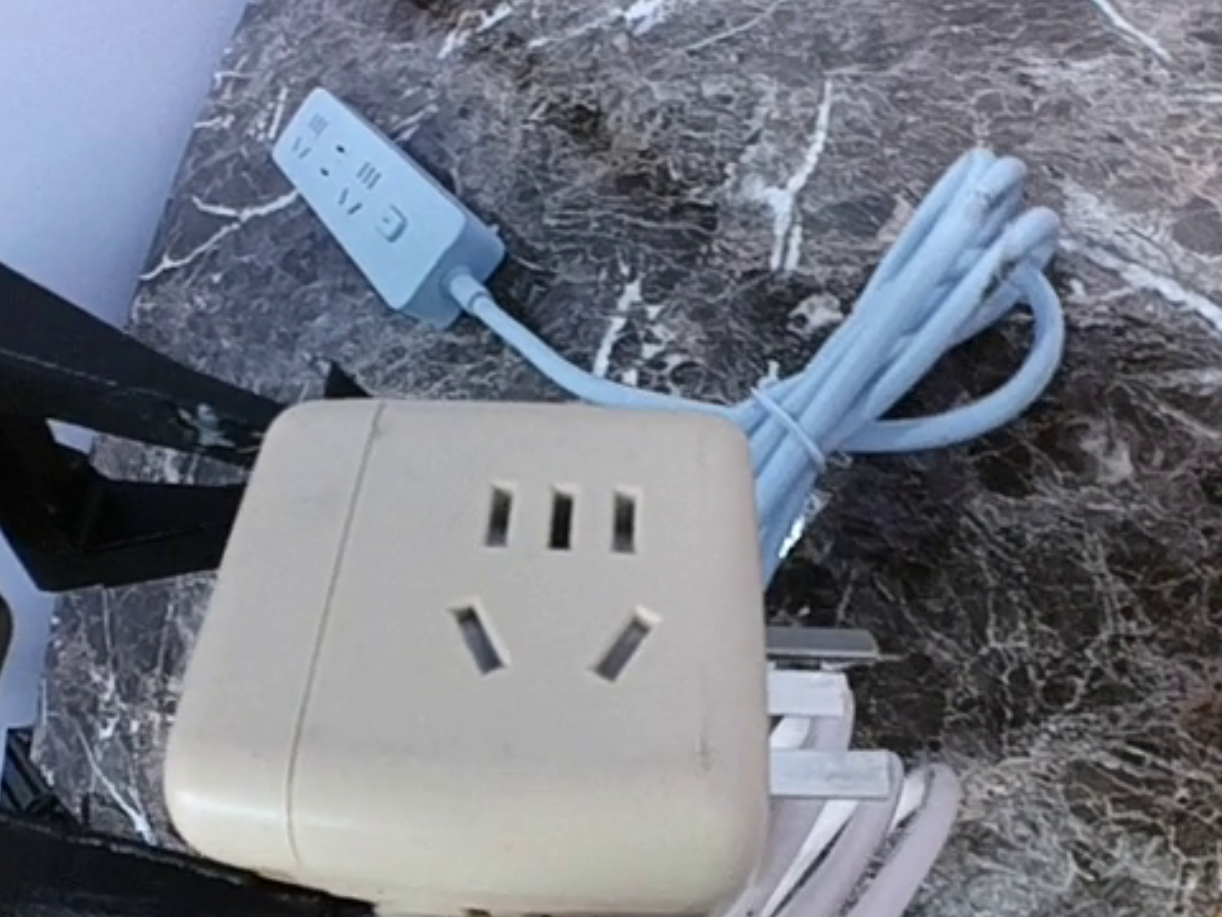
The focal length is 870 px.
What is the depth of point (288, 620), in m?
0.082
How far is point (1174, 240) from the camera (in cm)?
17.0
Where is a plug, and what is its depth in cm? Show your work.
Pixel: (477, 696)
Edge pixels: (193, 656), (765, 692)
Span in the image = sqrt((765 - 193)^2 + (692 - 656)^2) = 573 px
True span ≈ 5.5 cm
Distance = focal length * true span / span in the image = 870 * 5.5 / 573 = 8.4 cm
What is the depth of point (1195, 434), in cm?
16.4
